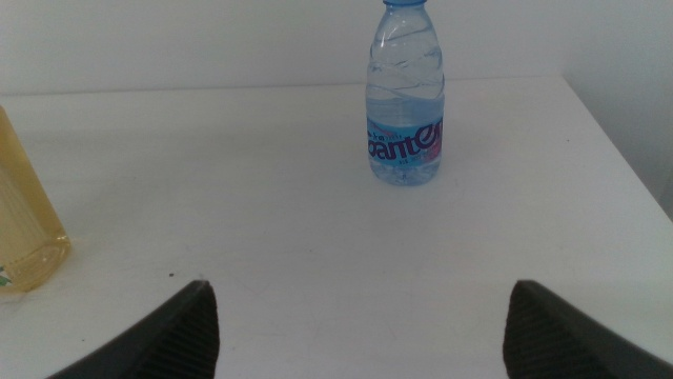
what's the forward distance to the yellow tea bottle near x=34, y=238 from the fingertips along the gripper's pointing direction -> Around 0.208 m
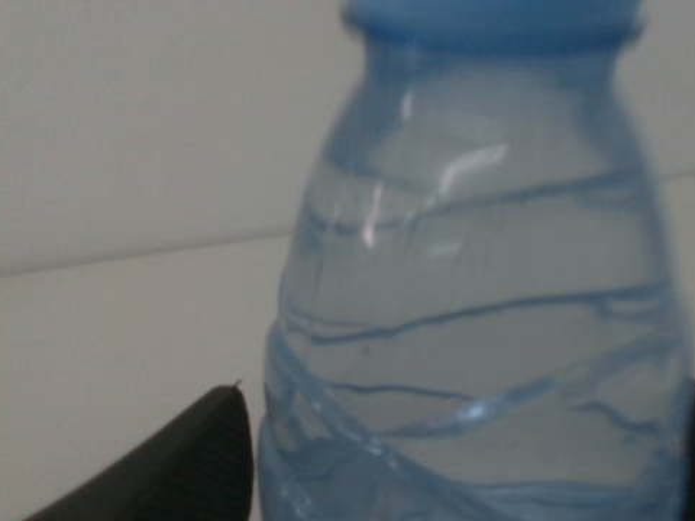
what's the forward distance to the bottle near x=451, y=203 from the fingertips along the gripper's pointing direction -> Around 0.234 m
